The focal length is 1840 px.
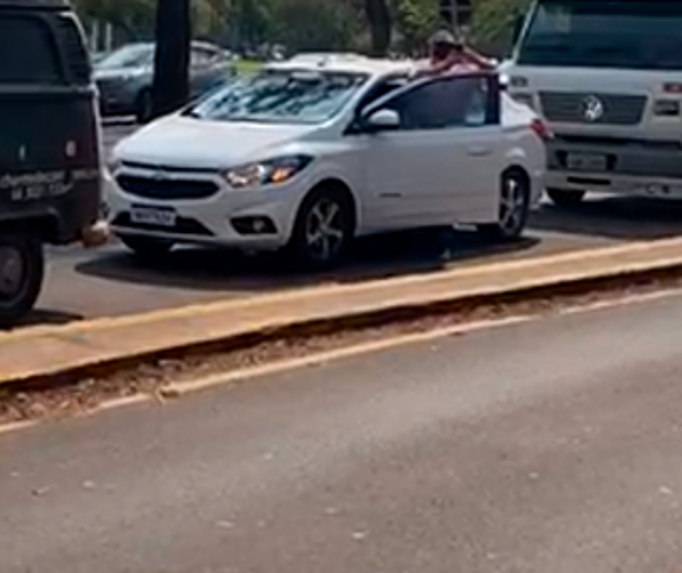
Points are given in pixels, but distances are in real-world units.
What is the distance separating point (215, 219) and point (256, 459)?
3351mm

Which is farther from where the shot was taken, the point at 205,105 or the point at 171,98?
the point at 205,105

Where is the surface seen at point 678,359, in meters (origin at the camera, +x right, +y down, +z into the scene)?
(1.20, 0.26, 6.54)

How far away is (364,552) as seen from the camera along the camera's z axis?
4596 millimetres

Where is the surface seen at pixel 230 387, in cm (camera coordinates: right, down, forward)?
(-39, 35, 649)

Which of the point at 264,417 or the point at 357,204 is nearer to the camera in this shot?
the point at 264,417

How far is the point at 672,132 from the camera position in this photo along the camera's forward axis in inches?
226

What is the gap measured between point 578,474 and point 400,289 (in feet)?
8.29

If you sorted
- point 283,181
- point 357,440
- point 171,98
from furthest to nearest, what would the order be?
point 283,181 → point 357,440 → point 171,98

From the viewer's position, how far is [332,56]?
13.9 feet

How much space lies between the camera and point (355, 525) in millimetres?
4824

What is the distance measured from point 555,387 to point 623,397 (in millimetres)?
268

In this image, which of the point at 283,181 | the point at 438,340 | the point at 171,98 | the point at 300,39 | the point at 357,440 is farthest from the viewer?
the point at 283,181

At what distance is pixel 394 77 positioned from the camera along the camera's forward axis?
630cm

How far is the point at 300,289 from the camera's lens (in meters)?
8.43

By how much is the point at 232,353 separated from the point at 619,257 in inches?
71.1

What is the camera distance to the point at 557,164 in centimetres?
638

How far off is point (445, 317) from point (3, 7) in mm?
2603

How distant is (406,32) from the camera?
4.04m

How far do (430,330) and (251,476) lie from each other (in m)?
2.12

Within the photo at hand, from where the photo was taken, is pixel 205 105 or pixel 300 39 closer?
pixel 300 39

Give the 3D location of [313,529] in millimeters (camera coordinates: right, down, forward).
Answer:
(-71, 629, 4774)

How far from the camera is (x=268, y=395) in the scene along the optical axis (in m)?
6.32
